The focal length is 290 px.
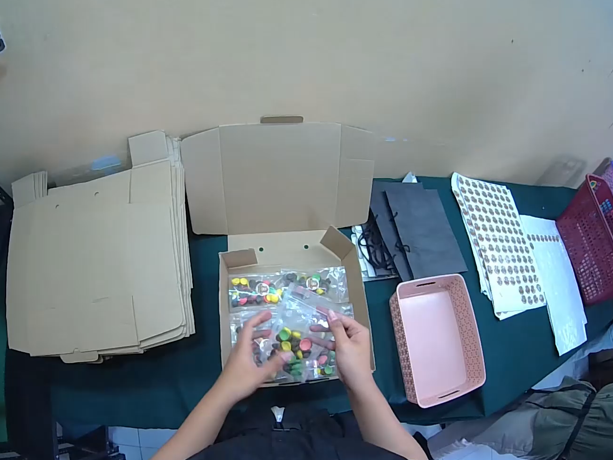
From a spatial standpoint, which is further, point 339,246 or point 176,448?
point 339,246

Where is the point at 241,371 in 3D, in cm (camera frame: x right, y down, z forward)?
(-9.2, 20.6, 38.0)

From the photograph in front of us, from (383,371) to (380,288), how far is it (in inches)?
8.73

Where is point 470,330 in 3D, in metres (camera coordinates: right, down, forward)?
(0.463, 0.265, 0.677)

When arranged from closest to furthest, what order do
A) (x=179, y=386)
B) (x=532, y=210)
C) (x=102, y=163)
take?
(x=179, y=386) → (x=102, y=163) → (x=532, y=210)

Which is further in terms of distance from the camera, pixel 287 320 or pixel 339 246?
pixel 339 246

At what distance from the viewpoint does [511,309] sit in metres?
0.75

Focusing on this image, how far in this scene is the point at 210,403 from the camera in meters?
0.35

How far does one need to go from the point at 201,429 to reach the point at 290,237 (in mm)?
558

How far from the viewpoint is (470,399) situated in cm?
60.4

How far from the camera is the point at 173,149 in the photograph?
2.018ft

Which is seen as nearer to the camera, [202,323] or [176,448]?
[176,448]

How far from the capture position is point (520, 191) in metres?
1.08

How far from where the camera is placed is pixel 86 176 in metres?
0.62

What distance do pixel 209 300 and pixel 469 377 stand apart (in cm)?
73.8

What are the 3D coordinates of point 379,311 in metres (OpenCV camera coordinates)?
(0.198, 0.213, 0.732)

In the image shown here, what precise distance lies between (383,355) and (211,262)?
510 mm

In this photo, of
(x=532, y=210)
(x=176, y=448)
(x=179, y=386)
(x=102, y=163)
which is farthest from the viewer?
(x=532, y=210)

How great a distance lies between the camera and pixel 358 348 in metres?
0.40

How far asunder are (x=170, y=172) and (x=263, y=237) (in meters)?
0.32

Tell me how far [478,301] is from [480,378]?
0.758 ft

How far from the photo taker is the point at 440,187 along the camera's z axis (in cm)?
94.2

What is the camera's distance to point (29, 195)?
490mm
